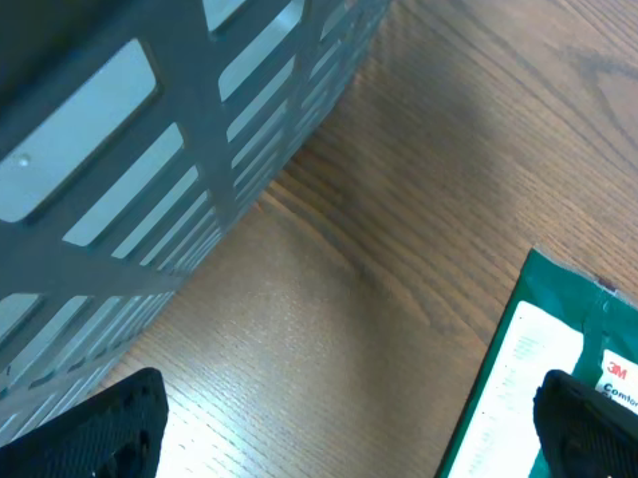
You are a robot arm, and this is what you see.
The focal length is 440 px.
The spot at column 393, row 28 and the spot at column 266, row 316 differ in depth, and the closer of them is the spot at column 266, row 316.
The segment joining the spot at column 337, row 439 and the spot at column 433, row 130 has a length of 22.3 cm.
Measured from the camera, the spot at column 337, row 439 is 27.1 cm away.
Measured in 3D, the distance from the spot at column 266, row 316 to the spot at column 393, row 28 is 23.4 cm.
